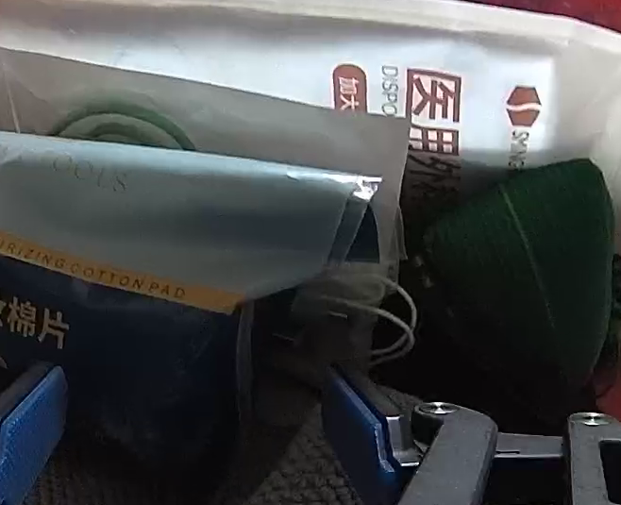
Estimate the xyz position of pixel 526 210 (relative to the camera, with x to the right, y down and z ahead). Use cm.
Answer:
(6.0, -1.1, 18.9)

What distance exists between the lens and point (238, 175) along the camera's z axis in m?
0.163

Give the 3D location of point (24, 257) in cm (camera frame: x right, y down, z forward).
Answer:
(-7.3, 0.2, 17.1)

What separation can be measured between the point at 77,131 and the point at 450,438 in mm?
156

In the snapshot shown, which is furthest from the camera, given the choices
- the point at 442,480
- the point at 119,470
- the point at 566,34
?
the point at 119,470

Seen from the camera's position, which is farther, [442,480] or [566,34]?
[566,34]

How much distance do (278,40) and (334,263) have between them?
0.064 metres

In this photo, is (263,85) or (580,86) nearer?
(580,86)

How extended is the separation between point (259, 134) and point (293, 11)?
0.034 metres

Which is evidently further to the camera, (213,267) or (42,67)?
(42,67)

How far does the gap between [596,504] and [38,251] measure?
144 millimetres

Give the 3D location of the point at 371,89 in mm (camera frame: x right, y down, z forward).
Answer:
(17, -43, 183)

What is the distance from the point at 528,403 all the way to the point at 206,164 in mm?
123

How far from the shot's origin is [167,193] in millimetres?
167

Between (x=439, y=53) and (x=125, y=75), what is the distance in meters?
0.091

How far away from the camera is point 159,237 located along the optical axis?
0.548 feet

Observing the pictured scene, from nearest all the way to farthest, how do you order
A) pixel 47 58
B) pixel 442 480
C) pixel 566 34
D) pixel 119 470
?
pixel 442 480 < pixel 566 34 < pixel 119 470 < pixel 47 58

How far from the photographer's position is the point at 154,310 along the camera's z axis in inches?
6.44

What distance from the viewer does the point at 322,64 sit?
184 mm

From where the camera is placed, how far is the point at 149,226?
168 millimetres

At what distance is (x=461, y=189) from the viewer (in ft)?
0.659

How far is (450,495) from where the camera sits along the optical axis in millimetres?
77

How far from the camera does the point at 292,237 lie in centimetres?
16.3
